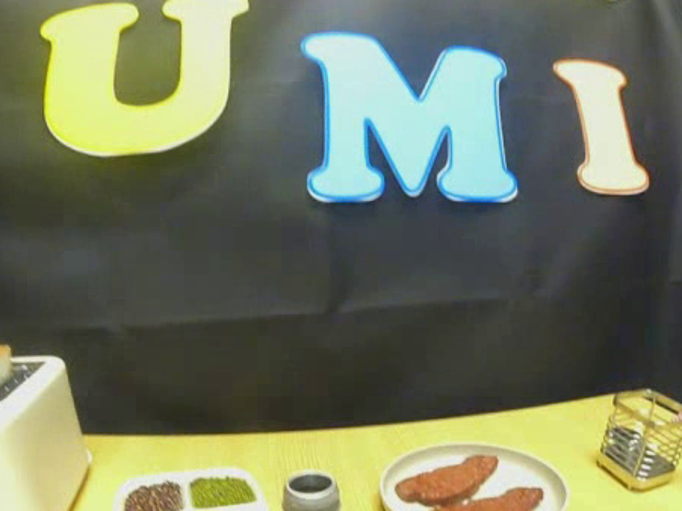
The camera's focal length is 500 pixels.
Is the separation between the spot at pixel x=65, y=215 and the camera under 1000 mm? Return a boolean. True
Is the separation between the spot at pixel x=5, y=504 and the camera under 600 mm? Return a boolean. True
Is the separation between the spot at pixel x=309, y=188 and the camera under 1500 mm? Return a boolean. True
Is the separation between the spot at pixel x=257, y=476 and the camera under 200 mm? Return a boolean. False
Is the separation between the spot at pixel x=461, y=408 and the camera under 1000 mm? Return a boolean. True
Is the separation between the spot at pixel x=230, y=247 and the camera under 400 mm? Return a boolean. False
